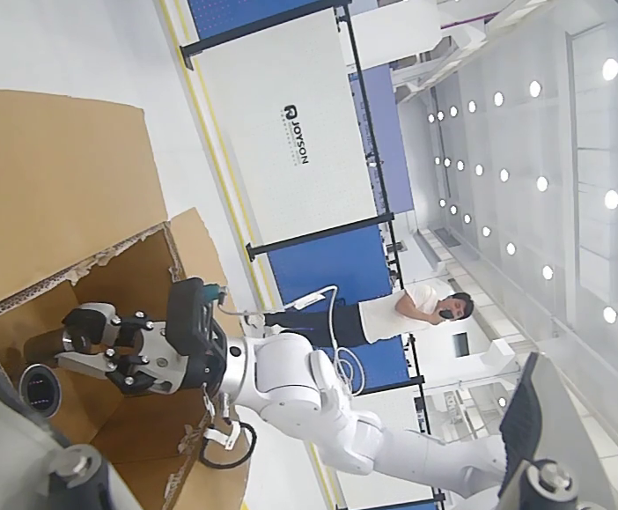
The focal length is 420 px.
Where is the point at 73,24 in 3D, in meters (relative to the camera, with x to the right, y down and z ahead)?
(-0.976, -0.950, 1.933)

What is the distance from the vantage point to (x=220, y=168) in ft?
10.625

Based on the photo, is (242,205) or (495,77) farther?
(495,77)

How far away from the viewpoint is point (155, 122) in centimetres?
245.8

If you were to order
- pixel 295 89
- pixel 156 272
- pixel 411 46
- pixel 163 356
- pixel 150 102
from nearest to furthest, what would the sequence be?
pixel 163 356
pixel 156 272
pixel 150 102
pixel 295 89
pixel 411 46

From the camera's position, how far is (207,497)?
0.416 metres

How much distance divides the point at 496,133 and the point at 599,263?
313.8cm

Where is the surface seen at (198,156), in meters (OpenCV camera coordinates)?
(-0.717, -0.629, 2.938)

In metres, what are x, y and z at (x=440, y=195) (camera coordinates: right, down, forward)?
(2.712, -1.200, 8.968)

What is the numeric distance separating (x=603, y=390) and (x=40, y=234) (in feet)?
25.476

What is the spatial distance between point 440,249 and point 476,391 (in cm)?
301.7

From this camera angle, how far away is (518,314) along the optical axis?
25.535 feet

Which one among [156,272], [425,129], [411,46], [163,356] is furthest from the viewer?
[425,129]

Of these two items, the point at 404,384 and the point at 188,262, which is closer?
the point at 188,262

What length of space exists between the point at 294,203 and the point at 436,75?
21.511 feet

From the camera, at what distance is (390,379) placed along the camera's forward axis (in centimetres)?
353.4

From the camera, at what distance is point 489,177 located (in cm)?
840.9

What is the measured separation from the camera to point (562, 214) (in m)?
6.642

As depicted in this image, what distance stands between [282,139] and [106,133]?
2829 mm

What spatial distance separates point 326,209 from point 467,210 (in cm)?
649.4

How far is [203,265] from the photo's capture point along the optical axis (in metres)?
0.598

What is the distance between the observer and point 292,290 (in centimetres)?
341.1

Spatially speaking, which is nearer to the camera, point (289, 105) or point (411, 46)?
point (289, 105)
